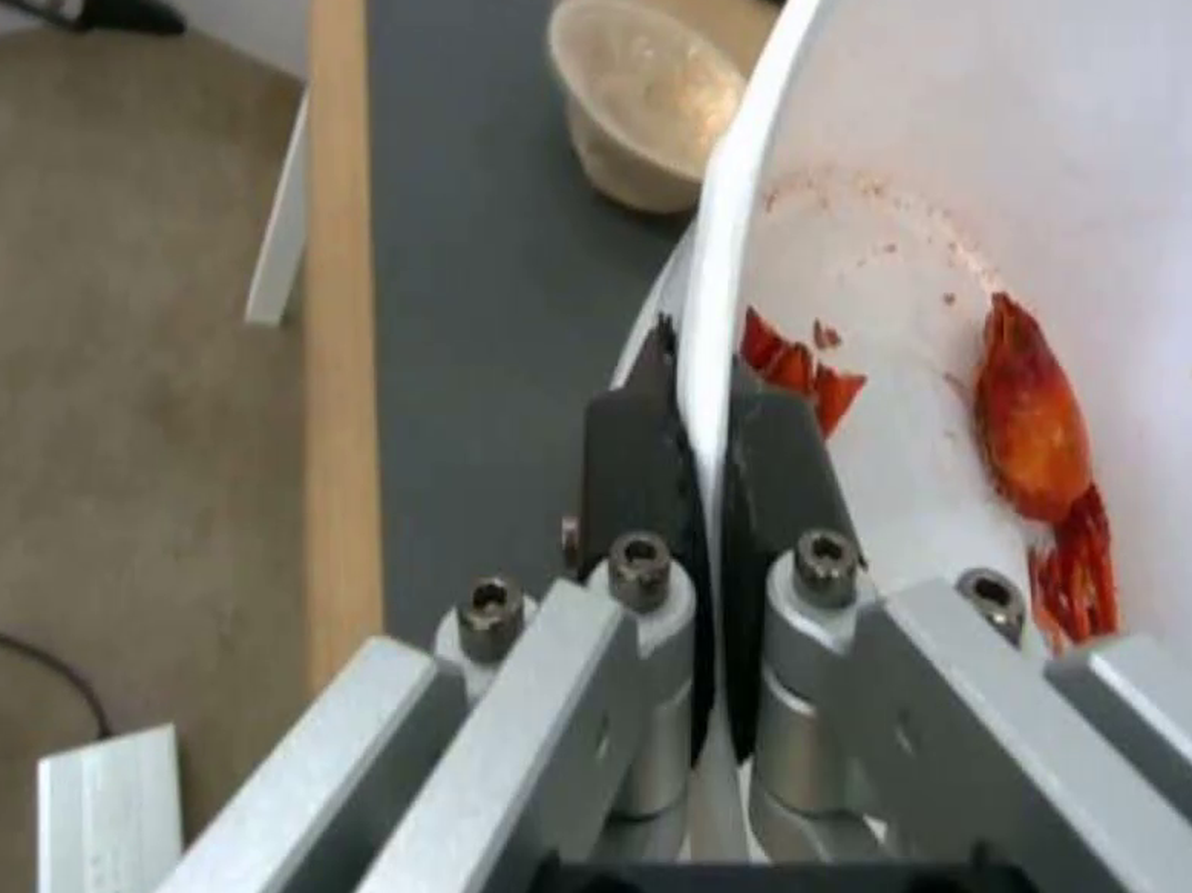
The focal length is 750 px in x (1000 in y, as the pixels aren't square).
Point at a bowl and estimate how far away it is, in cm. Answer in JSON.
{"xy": [650, 89], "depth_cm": 63.0}
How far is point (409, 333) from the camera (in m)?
0.451
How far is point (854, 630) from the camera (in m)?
0.081
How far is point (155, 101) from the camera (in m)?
1.272
